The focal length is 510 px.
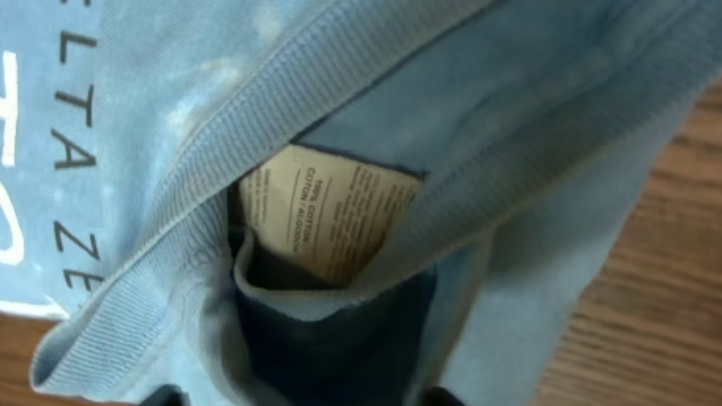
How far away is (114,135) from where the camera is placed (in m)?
0.123

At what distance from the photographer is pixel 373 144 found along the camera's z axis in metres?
0.105

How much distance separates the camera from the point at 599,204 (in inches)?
4.19

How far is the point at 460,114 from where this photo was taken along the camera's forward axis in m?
0.103

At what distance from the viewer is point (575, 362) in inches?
6.39

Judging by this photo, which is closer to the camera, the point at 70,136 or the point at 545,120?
the point at 545,120

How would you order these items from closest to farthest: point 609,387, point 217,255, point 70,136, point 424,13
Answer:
point 424,13 < point 217,255 < point 70,136 < point 609,387

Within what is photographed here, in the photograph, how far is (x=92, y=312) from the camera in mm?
132

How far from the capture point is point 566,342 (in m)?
0.162

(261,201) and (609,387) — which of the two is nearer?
(261,201)

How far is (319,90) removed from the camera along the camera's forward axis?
0.094m

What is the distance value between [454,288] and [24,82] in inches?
4.97

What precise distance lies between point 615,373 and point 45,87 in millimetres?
185

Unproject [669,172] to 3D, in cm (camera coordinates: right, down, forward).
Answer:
(7.8, -0.7, 14.1)

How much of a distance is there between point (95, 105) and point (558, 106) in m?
0.106

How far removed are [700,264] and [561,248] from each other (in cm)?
6.2

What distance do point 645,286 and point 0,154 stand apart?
0.619 ft

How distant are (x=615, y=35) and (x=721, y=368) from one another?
0.109 m

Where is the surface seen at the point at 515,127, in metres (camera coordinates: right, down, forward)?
(0.028, -0.014, 0.098)

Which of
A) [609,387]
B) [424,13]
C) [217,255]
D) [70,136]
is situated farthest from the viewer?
[609,387]

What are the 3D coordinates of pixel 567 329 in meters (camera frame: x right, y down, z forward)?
(0.061, 0.038, 0.158)

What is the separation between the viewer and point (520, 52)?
100 millimetres

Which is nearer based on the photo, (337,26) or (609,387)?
(337,26)
